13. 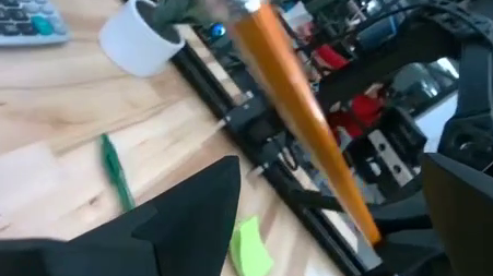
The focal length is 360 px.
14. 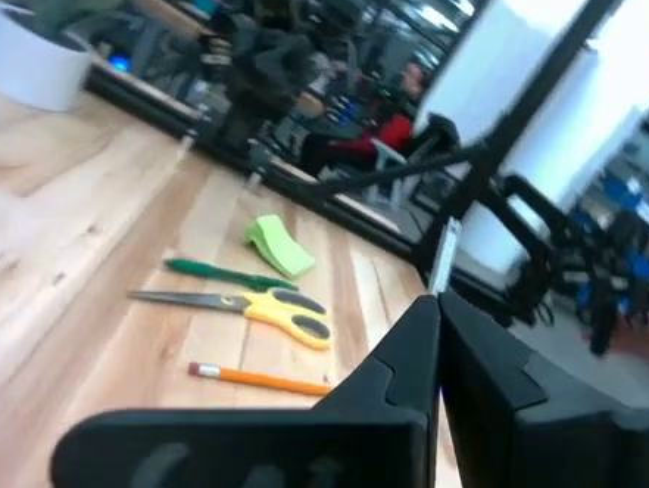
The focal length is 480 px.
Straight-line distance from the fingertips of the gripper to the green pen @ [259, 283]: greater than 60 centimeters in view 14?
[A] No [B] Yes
[A] No
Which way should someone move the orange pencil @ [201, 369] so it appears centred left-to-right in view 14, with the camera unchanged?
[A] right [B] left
[A] right
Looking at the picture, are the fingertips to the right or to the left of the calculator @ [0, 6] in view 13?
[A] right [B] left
[A] right
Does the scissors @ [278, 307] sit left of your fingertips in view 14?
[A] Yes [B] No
[A] Yes
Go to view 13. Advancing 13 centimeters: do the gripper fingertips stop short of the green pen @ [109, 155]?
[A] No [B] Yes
[B] Yes
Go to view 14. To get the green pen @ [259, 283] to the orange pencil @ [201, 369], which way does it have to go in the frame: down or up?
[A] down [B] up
[A] down
